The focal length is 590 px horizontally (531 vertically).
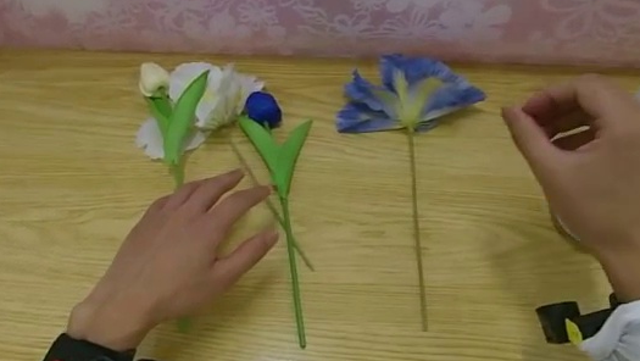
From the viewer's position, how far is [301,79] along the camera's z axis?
639mm

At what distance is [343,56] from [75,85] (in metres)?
0.296

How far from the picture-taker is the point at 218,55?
0.654 metres

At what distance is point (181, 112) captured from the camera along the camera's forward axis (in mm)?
559

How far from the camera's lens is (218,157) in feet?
1.869

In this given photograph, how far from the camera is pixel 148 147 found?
0.570 m

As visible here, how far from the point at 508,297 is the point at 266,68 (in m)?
0.364

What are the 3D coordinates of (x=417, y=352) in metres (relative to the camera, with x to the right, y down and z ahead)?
(0.075, 0.146, 0.454)

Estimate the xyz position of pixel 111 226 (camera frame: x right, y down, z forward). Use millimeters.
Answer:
(-189, 46, 520)

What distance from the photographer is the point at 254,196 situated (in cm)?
44.3

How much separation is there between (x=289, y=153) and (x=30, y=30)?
0.339 meters

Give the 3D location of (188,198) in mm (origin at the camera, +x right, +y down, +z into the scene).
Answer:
(-98, 15, 432)

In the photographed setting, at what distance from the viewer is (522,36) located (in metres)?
0.599

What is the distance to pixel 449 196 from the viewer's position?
0.548 meters

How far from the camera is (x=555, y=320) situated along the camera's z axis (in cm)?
38.3
